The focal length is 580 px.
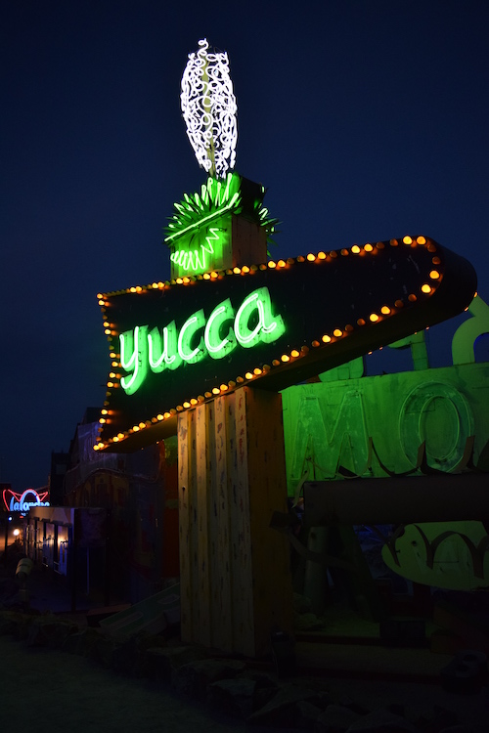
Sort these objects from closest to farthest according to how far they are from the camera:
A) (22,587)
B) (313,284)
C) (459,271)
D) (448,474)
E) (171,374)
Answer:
(448,474) → (459,271) → (313,284) → (171,374) → (22,587)

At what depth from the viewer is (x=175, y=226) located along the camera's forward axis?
10492 mm

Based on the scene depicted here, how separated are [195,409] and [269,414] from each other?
1.19 meters

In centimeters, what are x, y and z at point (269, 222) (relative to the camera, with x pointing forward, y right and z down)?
(1015, 44, -253)

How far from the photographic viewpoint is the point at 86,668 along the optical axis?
7.02 metres

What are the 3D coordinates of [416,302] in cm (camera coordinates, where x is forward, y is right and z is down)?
(616, 182, -68)

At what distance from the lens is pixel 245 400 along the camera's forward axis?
7797 mm

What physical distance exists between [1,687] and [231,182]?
7.83 meters

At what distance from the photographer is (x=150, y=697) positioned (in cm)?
581

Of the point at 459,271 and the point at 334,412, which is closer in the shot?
the point at 459,271

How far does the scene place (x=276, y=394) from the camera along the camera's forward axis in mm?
8312

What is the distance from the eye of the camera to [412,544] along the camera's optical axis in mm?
12766

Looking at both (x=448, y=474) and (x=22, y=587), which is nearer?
(x=448, y=474)

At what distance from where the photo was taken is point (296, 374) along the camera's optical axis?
7.80m

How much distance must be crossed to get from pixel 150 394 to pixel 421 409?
6823mm

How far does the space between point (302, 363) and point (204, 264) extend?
327cm

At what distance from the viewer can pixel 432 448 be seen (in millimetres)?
13008

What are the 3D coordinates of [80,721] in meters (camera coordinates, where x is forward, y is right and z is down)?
(5.17, -1.46, 3.17)

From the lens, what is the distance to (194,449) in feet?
28.0

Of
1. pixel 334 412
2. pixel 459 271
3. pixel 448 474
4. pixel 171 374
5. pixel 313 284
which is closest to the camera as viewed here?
pixel 448 474

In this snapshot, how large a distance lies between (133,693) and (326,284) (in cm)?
503

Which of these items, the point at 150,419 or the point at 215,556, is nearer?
the point at 215,556

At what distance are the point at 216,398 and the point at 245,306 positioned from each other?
137 cm
